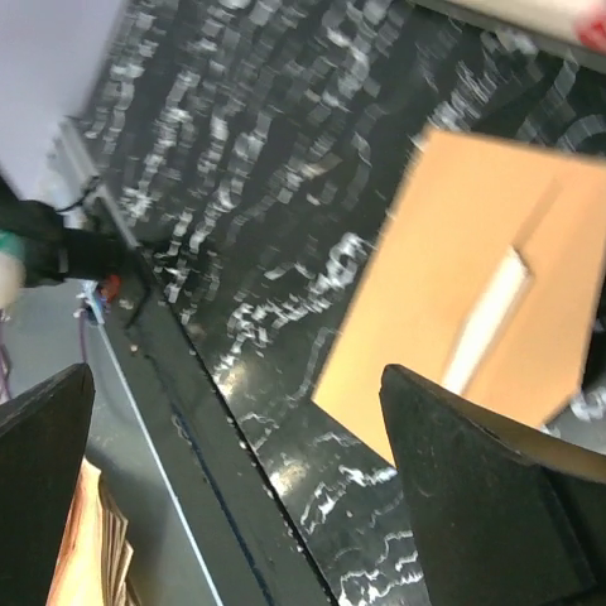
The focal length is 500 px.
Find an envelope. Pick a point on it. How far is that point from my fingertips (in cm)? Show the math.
Where the fingertips would meet: pixel (236, 372), depth ~ 14.9 cm
Envelope: pixel (480, 198), depth ~ 31.2 cm
Forward = object depth - fingertip depth = 31.2 - 14.9 = 16.3 cm
Right of the fingertips ~ 15.3 cm
Down from the fingertips ~ -8.9 cm
Straight-line distance = sqrt(forward**2 + right**2 + down**2) = sqrt(16.3**2 + 15.3**2 + (-8.9)**2) = 24.1 cm
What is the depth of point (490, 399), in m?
0.300
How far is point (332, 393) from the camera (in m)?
0.384
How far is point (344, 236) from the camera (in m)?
0.388
